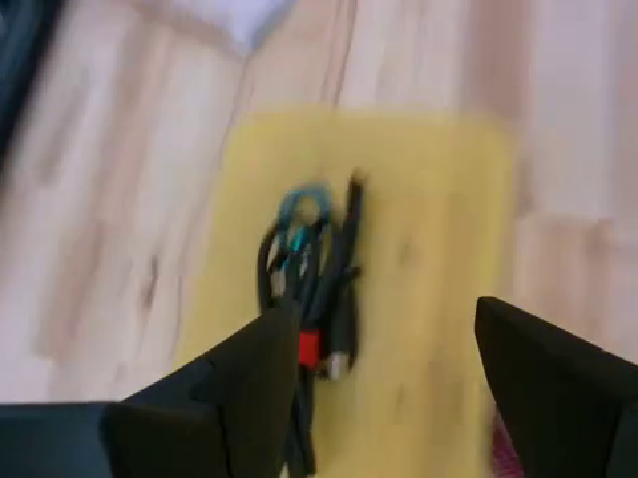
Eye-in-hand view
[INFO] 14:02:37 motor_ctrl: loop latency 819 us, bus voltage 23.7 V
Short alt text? Gripper above cables on yellow tray
From where this photo was taken, how far away is pixel [427, 109] in metres? ~0.252 metres
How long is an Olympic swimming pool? 50 metres
What's the depth to pixel [273, 311] in metres? ~0.097 metres
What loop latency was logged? 819 us
For this photo, is pixel [258, 397] or pixel [564, 140] closer to the camera? pixel [258, 397]
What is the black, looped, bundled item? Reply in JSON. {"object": "bundled cable"}
camera to the yellow tray located at [435, 239] distance pls
In metres, please. ~0.232 metres
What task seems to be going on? The gripper seems to be picking up or placing a bundle of cables on a yellow tray.
